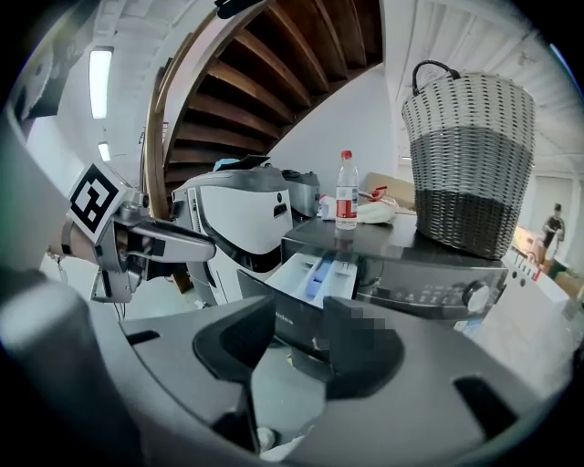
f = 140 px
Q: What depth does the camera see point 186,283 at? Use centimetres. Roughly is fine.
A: 117 cm
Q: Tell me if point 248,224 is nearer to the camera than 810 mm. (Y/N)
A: Y
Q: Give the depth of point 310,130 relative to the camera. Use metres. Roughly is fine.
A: 1.49 m
